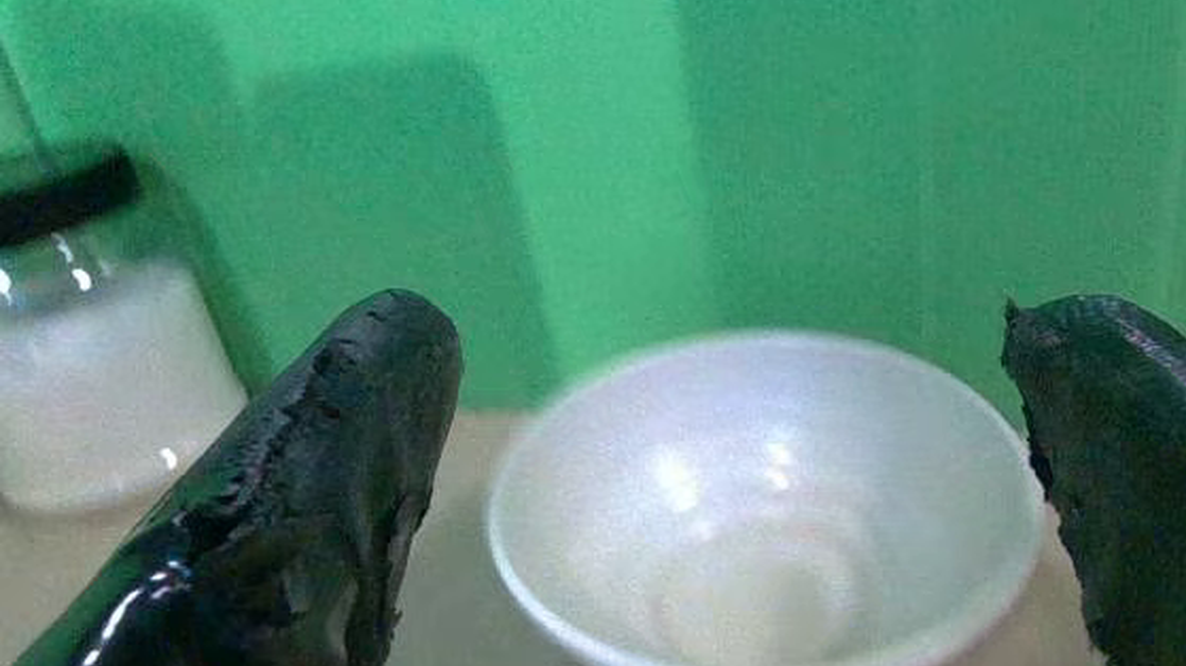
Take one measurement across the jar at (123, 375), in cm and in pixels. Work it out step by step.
True size ≈ 15.1 cm
Edge pixels: (123, 151), (123, 499)
Size in the image = 499 - 151 = 348 px
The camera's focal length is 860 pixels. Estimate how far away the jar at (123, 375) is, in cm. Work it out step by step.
Distance = focal length · true size / size in the image = 860 · 15.1 / 348 = 37.3 cm
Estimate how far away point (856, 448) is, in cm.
28.4
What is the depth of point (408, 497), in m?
0.083
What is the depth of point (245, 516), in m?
0.062
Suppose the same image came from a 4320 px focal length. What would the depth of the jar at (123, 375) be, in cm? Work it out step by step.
Distance = focal length · true size / size in the image = 4320 · 15.1 / 348 = 187.4 cm
